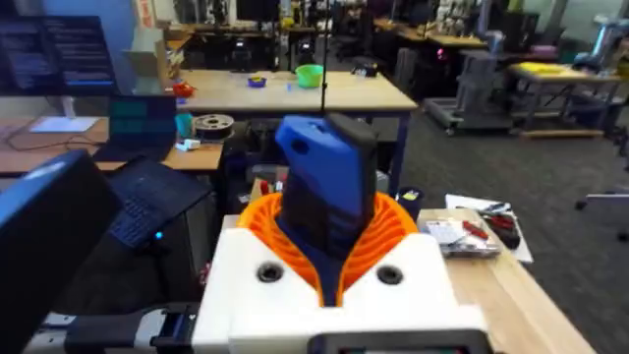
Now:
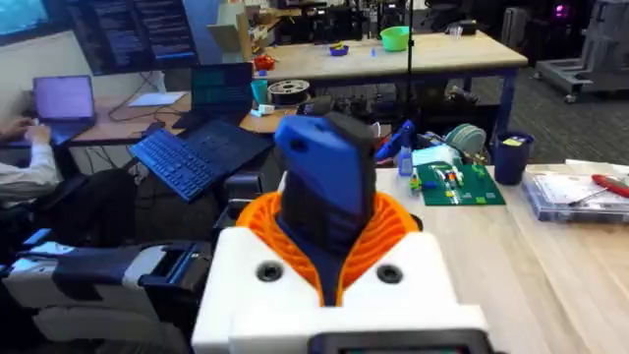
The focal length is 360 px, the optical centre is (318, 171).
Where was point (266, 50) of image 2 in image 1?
[182, 74]
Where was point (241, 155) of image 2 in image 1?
[180, 200]
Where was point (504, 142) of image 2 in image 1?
[404, 196]
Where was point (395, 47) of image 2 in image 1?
[309, 85]
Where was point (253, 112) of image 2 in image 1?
[178, 146]
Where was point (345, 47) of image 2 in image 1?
[263, 80]
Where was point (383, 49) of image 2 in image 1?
[298, 84]
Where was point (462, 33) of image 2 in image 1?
[365, 75]
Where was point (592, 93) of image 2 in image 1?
[464, 129]
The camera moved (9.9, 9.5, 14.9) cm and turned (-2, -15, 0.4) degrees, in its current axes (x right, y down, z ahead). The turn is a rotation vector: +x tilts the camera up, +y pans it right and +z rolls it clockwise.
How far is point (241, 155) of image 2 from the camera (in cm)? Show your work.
In image 1: (180, 200)
Lens distortion: small
Corrected for the turn = (180, 200) rotated by (2, 15, -0.4) degrees = (281, 187)
Parallax in x = 281 - 241 = 40 px
Pixels from centre = 281 - 318 = -37 px
Depth = (focal length * move right - pixels from centre * move ahead) / parallax = (360 * 9.9 - (-37) * 14.9) / 40 = (3564 - (-551.3)) / 40 = 4115.3 / 40 = 102.9 cm
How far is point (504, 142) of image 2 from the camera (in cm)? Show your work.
In image 1: (404, 196)
Lens distortion: small
Corrected for the turn = (404, 196) rotated by (2, 15, -0.4) degrees = (513, 184)
Parallax in y = 184 - 142 = 42 px
Pixels from centre = 184 - 171 = 13 px
Depth = (focal length * move down - pixels from centre * move ahead) / parallax = (360 * 9.5 - 13 * 14.9) / 42 = (3420 - 193.7) / 42 = 3226.3 / 42 = 76.8 cm
